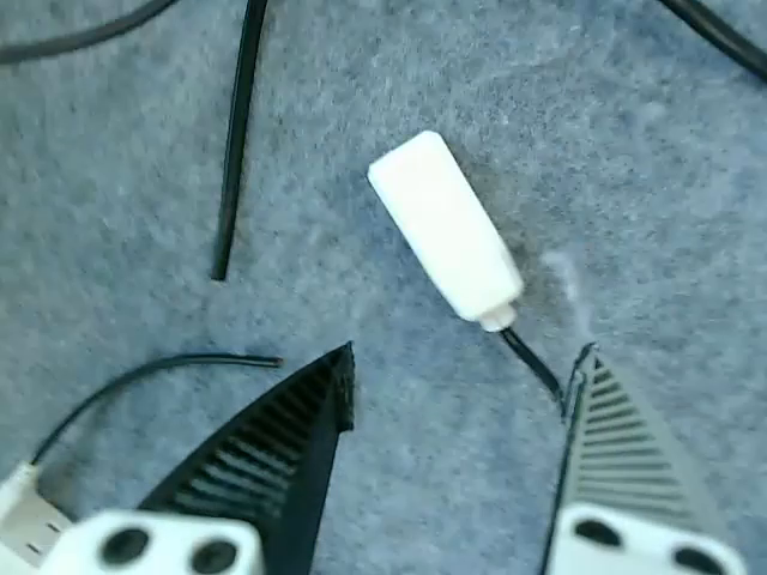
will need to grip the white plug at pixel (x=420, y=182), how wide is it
Maybe 2.3 cm.

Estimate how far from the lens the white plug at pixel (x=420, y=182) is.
That's 15.3 cm.

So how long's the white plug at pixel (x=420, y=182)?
6.3 cm, roughly.

